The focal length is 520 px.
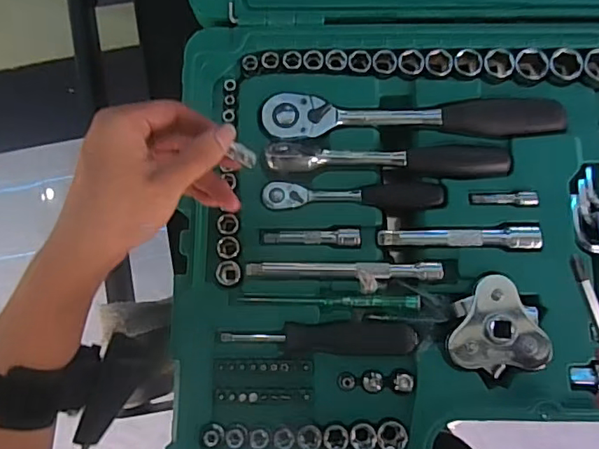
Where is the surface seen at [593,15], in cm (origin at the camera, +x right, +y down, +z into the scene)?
(24.9, -17.7, 44.4)

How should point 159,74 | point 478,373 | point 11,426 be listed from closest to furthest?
point 11,426 < point 478,373 < point 159,74

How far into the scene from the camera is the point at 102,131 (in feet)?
1.00

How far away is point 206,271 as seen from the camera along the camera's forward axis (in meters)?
0.41

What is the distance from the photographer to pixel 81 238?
30.2 cm

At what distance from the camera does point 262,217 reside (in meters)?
0.42

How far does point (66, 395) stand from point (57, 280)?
72mm

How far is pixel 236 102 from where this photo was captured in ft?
1.45

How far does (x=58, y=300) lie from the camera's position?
0.30 m

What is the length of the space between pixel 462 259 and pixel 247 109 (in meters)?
0.21

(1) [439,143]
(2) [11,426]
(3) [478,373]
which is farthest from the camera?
(1) [439,143]

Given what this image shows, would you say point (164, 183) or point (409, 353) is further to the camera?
point (409, 353)

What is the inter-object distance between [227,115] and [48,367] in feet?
0.77

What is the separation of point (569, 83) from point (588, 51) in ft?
0.10

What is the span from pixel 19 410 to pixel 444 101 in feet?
1.25

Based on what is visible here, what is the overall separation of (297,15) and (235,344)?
28.0 centimetres

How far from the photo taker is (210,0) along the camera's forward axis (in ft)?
1.49

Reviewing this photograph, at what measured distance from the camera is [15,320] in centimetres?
29.5

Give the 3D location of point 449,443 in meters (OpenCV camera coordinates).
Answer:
(0.232, 0.340, 0.811)

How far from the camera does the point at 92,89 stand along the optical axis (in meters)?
0.56

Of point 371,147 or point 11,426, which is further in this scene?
point 371,147

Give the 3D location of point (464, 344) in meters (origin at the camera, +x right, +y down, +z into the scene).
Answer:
(0.125, 0.091, 0.398)
